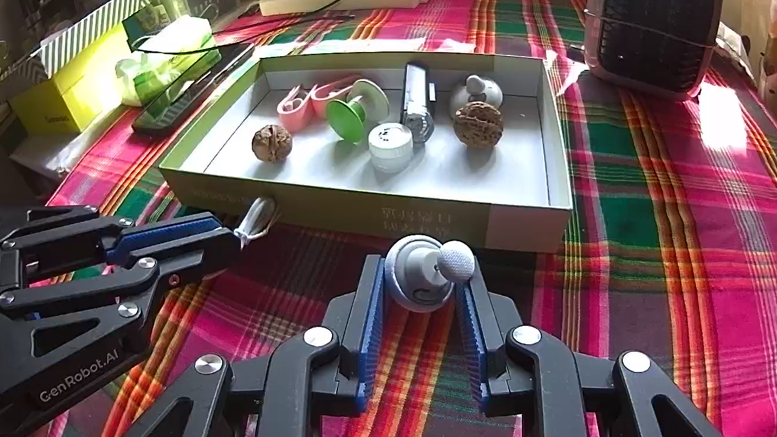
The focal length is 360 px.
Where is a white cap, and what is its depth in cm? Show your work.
Pixel: (391, 139)
Edge pixels: (390, 122), (390, 172)
Size in the image = 172 - 122 = 50 px
True size ≈ 3.2 cm
Depth = focal length × true size / size in the image = 360 × 3.2 / 50 = 23.0 cm
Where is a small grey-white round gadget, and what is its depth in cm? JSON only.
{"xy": [424, 270], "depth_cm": 10.9}
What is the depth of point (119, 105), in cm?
35.8
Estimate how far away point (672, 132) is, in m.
0.24
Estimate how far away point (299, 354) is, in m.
0.07
